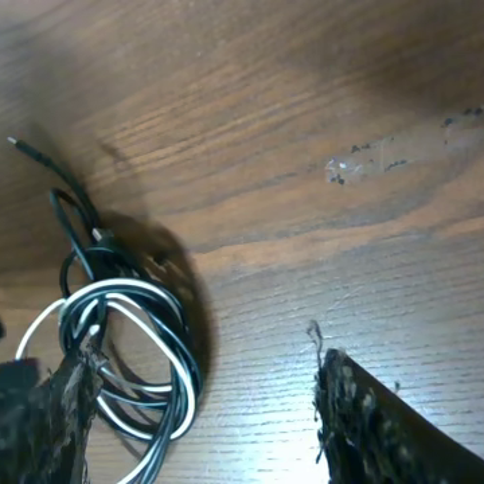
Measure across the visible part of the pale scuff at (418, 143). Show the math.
True span ~ 1.8 cm
Edge pixels: (413, 126), (424, 162)
Apparent span = sqrt((424 - 413)**2 + (162 - 126)**2) = 38 px
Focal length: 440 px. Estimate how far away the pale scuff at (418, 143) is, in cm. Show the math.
Distance = focal length * true span / apparent span = 440 * 1.8 / 38 = 20.8 cm
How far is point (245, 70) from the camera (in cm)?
24.4
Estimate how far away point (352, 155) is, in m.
0.220
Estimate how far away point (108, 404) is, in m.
0.287
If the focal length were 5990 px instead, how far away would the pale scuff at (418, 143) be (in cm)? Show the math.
Distance = focal length * true span / apparent span = 5990 * 1.8 / 38 = 283.7 cm
